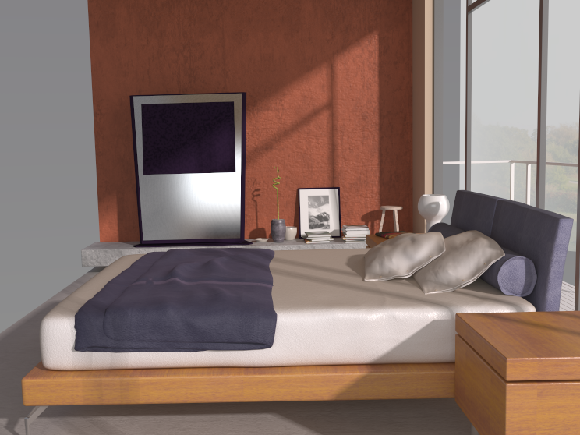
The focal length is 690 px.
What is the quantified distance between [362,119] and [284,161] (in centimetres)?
97

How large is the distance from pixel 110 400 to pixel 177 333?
417 millimetres

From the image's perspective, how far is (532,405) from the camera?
7.73 feet

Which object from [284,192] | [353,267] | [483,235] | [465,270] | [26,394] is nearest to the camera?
[26,394]

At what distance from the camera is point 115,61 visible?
7447 mm

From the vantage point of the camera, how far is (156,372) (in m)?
3.02

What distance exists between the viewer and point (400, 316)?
305cm

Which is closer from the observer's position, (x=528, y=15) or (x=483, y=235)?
(x=483, y=235)

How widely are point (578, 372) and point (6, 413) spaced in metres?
2.61

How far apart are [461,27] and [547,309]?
74.9 ft

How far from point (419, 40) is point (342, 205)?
1.90 metres

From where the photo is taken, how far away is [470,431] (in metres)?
2.95

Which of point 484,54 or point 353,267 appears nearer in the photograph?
point 353,267

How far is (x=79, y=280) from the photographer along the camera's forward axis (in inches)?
270

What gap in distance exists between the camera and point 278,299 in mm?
3252

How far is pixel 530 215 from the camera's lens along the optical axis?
3.44m

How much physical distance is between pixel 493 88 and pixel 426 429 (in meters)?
22.3

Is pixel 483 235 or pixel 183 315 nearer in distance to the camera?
pixel 183 315

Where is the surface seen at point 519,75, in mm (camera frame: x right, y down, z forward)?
(7567, -4698, 23309)

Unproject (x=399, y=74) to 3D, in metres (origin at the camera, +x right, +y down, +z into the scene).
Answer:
(1.18, -1.55, 7.57)

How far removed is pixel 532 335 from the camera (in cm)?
260

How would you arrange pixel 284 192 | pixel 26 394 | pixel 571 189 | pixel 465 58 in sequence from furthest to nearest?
pixel 465 58 → pixel 571 189 → pixel 284 192 → pixel 26 394

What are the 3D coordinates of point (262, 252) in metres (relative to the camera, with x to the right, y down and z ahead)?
(-0.18, 0.23, 4.54)
